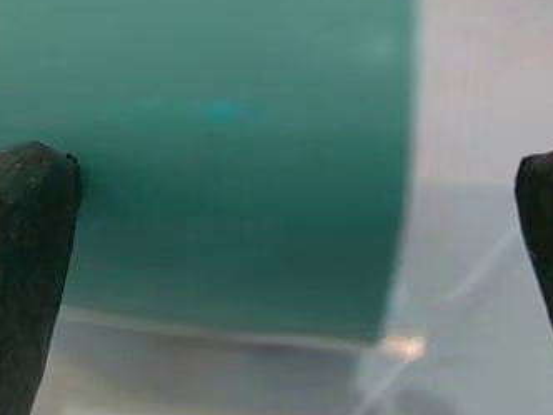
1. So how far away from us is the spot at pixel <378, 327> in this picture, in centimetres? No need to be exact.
approx. 12 centimetres
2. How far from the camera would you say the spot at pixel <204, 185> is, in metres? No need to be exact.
approx. 0.10 metres
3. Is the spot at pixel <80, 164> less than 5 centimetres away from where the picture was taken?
no
